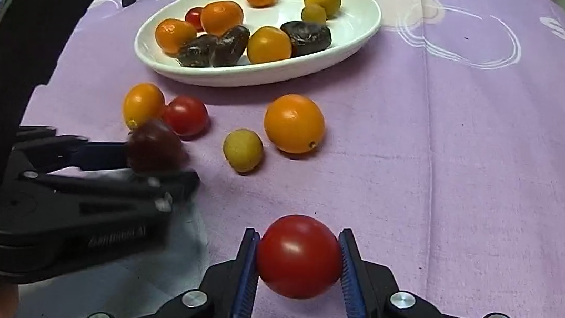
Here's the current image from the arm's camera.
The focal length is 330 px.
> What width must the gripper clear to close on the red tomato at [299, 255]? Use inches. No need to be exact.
It measures about 1 in.
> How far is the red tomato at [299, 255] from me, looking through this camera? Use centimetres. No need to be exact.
Roughly 10 cm from the viewpoint.
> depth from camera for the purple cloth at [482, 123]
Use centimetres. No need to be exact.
Around 21 cm.
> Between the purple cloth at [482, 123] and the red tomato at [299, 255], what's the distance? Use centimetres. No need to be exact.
It's about 19 cm.
